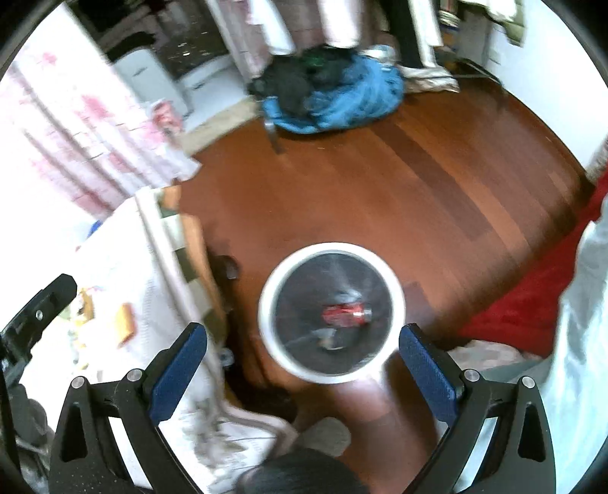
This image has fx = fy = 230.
**Point to the wooden floor, then give the depth in mm.**
(437, 182), 701 millimeters

**Where in the image do you see a crushed red can, and how far from the camera (in mm)?**
(344, 314), 534 millimeters

**How far does the camera sit from point (238, 162) (mm)? No need to be exact.**
955

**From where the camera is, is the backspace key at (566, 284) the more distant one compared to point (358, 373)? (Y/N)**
Not found

**Where in the image do you see a round white-rimmed trash bin, and how far from the camera (in mm)?**
(266, 315), 410 millimeters

